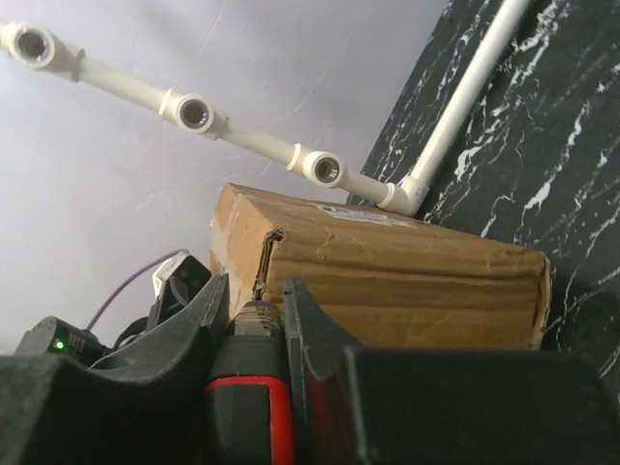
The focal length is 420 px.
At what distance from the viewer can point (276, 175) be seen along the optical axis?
767mm

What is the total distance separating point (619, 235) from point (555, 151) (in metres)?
0.106

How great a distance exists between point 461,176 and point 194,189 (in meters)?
0.458

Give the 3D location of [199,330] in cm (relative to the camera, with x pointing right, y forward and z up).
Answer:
(-2.5, 9.3, -2.2)

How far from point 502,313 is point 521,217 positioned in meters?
0.130

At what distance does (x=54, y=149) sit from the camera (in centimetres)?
67.0

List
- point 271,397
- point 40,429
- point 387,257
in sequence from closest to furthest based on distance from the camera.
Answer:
point 40,429 → point 271,397 → point 387,257

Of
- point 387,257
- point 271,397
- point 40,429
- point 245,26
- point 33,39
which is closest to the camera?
point 40,429

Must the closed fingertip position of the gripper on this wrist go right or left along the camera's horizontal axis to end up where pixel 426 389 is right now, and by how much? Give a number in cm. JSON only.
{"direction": "right", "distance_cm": 2.8}

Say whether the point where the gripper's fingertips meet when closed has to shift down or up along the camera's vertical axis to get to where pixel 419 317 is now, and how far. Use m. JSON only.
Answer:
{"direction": "down", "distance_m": 0.035}

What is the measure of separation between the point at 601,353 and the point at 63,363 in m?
0.333

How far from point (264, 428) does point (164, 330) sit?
0.033 metres

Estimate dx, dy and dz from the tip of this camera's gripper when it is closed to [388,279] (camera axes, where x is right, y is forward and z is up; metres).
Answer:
(0.067, 0.112, -0.010)

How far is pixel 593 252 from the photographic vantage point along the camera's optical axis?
0.317 m

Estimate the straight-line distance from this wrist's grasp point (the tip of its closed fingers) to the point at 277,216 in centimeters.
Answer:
12.6

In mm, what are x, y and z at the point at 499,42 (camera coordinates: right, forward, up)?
(212, 488, 214)

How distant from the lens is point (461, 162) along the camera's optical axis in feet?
1.631

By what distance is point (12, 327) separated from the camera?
0.747m

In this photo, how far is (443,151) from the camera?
20.27 inches

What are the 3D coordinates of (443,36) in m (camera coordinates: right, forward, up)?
(0.202, 0.655, 0.299)

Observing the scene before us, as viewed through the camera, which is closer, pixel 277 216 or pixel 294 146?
pixel 277 216

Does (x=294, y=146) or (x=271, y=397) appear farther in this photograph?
(x=294, y=146)

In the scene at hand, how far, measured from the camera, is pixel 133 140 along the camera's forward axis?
694 millimetres

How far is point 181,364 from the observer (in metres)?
0.073

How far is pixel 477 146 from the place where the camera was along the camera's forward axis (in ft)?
1.582

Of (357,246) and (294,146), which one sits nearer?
(357,246)

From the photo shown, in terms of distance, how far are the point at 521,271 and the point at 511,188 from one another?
5.66 inches
